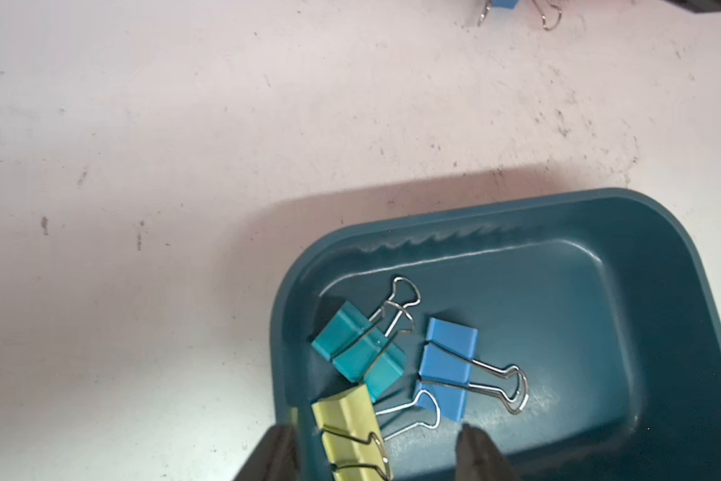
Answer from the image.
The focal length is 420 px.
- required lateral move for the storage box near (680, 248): Right
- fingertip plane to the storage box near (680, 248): 14.8 centimetres
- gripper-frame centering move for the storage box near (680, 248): Right 18.0 centimetres, down 3.9 centimetres
